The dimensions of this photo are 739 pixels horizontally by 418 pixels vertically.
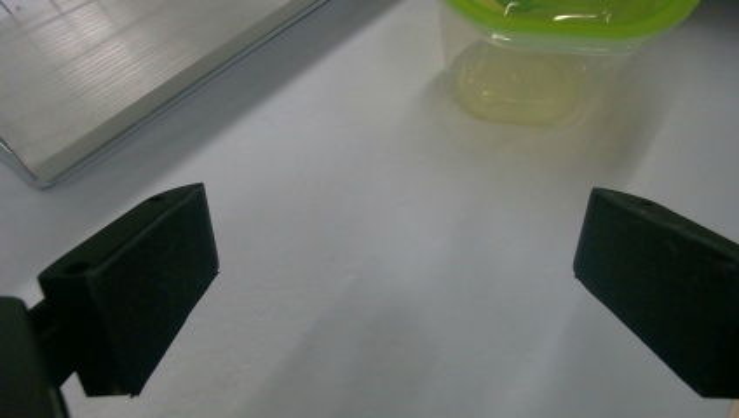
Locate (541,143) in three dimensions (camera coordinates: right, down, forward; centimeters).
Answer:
(8.4, -3.1, 18.2)

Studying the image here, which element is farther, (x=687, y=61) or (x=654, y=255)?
(x=687, y=61)

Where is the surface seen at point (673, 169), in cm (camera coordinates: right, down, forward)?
(13.9, -1.7, 17.0)

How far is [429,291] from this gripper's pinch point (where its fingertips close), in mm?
43

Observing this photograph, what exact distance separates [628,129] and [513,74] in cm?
6.4

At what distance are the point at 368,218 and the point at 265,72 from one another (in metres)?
0.12

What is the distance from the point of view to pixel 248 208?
0.17 meters

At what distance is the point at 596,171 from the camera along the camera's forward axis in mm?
171

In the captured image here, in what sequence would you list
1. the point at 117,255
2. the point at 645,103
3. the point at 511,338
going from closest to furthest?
the point at 117,255
the point at 511,338
the point at 645,103

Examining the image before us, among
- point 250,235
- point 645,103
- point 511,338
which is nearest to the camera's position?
point 511,338

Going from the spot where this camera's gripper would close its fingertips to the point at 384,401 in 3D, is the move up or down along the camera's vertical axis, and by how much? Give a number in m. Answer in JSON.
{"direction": "down", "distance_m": 0.058}

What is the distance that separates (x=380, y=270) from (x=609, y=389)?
86mm

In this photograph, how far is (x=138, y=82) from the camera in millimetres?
200

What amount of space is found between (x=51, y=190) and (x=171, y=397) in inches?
4.91

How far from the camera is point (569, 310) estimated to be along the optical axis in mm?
138

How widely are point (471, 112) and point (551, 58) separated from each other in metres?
0.07

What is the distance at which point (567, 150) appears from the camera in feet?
0.59

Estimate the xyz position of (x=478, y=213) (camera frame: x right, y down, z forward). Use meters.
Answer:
(0.048, 0.002, 0.163)

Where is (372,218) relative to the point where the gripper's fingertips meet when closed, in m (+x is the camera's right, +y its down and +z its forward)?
(-0.009, -0.002, 0.051)

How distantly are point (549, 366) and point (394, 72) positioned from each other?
0.17 metres

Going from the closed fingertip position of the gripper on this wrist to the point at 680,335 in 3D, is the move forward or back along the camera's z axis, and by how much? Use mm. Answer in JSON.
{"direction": "back", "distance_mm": 48}

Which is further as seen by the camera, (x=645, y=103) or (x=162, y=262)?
(x=645, y=103)

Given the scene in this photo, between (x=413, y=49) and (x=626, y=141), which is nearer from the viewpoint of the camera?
(x=626, y=141)

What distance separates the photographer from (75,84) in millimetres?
203

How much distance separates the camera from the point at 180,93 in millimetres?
206

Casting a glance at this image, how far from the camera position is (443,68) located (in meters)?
0.21

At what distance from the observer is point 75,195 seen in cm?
17.9
